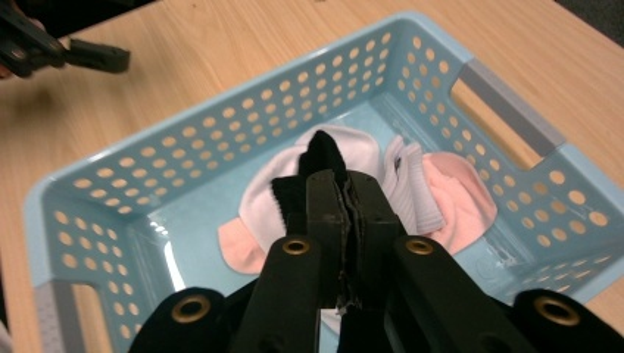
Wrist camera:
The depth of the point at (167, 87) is 32.8cm.
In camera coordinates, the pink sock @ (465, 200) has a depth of 24.5cm.
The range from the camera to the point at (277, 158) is 25.8cm.
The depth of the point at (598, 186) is 17.6cm.
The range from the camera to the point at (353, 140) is 27.6cm.
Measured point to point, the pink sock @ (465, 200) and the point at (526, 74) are 16.8cm apart.
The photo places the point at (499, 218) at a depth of 24.9cm.
